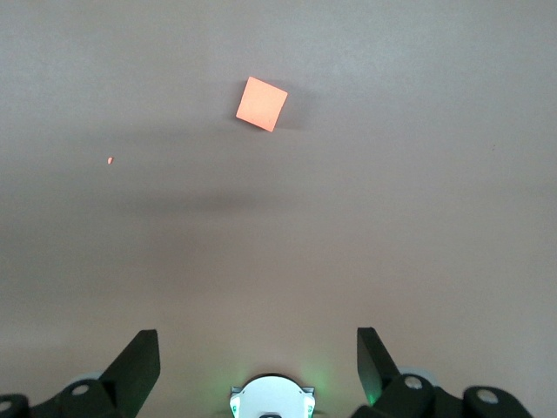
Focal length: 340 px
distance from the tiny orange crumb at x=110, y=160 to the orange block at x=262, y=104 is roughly 28.6 centimetres
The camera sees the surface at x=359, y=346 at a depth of 15.7 centimetres.
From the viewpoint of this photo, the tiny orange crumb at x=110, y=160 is 57.3 centimetres away.
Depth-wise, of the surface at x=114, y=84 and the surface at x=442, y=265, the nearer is the surface at x=114, y=84.
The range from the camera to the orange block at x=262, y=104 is 49.2 centimetres.
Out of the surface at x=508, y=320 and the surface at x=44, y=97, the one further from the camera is the surface at x=508, y=320.
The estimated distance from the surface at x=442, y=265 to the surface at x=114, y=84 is 65.4 centimetres.
